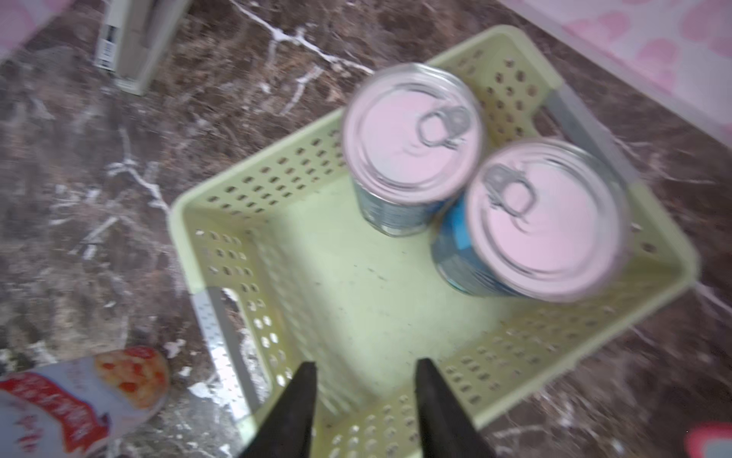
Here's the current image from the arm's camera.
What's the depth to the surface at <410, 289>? ~24.5 centimeters
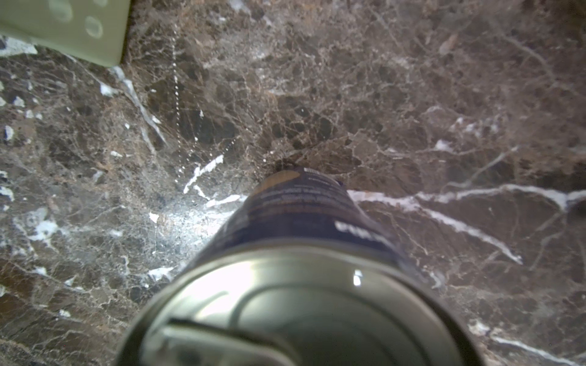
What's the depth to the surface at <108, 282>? ~16.2 centimeters
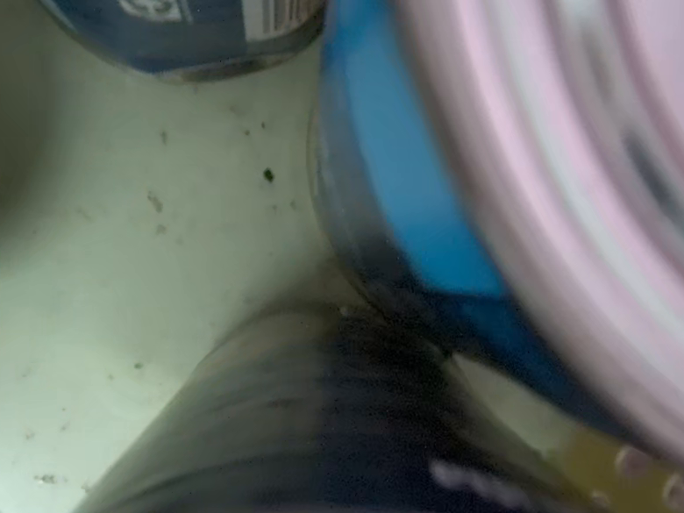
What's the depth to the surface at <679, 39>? ~4.5 centimeters
